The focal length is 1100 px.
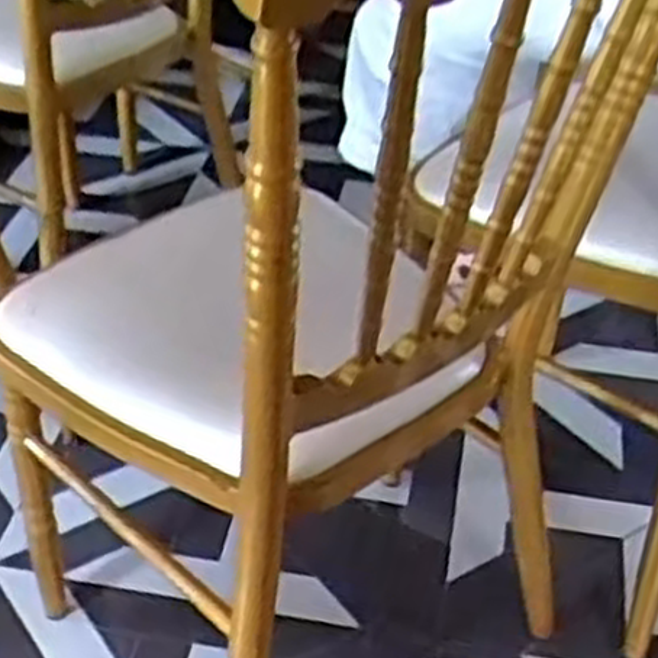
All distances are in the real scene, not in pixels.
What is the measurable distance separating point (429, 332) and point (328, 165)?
1309mm

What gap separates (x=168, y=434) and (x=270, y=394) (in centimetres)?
18.9

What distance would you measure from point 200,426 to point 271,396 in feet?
0.580

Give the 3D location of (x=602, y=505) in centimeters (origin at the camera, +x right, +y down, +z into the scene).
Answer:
(35.7, 23.2, 144.4)

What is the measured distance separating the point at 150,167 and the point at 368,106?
1.984 feet

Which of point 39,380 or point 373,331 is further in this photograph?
point 39,380

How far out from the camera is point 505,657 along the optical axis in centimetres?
124.9

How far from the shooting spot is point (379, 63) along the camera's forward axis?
5.051 ft

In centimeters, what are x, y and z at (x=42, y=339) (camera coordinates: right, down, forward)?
(-26.4, 1.0, 100.6)

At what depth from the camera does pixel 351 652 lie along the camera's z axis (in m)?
1.253

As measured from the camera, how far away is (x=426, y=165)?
1.277m

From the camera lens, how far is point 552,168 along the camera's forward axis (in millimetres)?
811

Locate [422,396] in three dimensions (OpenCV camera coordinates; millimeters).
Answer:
(75, 55, 893)

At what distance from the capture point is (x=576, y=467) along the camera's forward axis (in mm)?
1473

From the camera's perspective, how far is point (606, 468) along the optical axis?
147.1 cm

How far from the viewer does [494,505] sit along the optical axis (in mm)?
1402

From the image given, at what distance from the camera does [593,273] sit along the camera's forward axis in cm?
109.3

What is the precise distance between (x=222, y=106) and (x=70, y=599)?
0.818 metres

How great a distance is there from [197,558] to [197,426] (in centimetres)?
45.5
